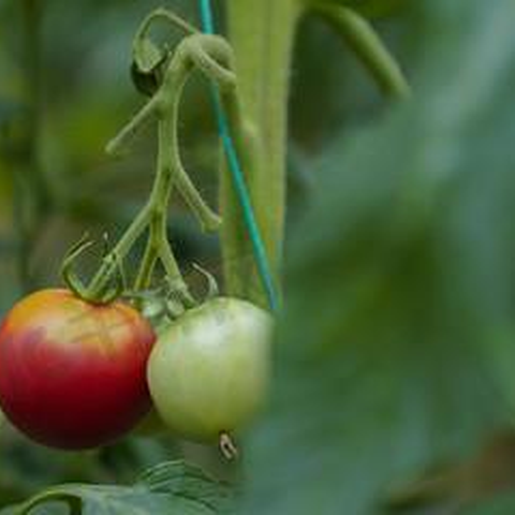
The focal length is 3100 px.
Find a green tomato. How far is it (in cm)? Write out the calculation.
Position in the image: (211, 370)
Opposite edges: (181, 434), (243, 301)
Size in pixels = sqrt((243 - 181)^2 + (434 - 301)^2) = 147 px
True size: about 5.4 cm
Depth = focal length * true size / size in pixels = 3100 * 5.4 / 147 = 113.9 cm
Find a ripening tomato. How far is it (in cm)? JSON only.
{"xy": [71, 370], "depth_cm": 118.9}
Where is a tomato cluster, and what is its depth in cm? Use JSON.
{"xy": [127, 370], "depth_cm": 119.4}
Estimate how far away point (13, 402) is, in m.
1.21
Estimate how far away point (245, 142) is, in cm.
122.4
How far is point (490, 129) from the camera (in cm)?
88.9
